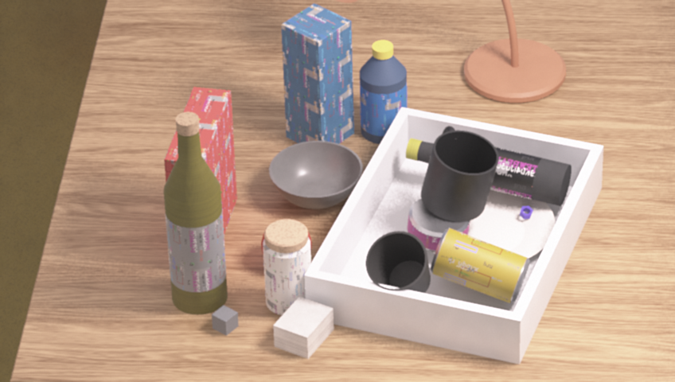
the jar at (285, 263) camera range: 12.2 ft
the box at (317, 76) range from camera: 13.0 ft
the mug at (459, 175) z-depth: 12.4 ft
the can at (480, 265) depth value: 12.3 ft
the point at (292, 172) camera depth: 13.1 ft
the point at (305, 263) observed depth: 12.2 ft
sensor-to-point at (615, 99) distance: 13.6 ft
